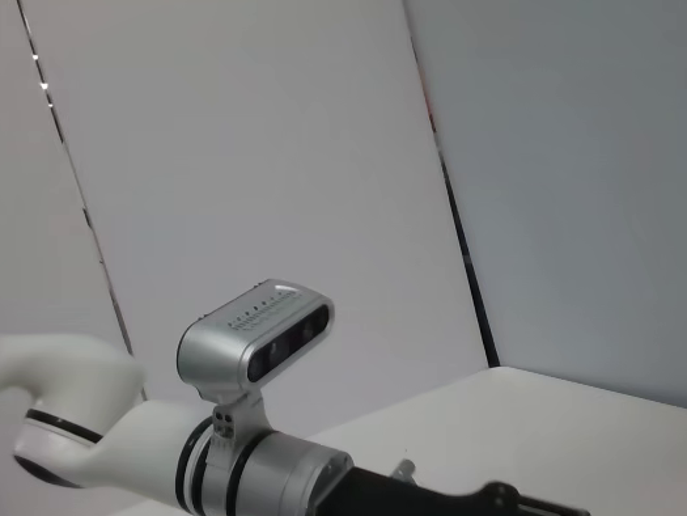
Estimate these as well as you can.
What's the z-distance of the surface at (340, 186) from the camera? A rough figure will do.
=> Looks like 0.91 m.
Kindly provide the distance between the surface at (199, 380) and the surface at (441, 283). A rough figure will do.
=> Somewhere around 0.59 m.
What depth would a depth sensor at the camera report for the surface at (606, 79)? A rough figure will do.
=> About 0.68 m.
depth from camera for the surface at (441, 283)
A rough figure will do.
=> Maybe 0.96 m.
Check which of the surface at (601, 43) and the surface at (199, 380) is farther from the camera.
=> It would be the surface at (601, 43).
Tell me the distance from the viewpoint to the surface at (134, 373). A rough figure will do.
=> The camera is 0.52 m from the surface at (134, 373).
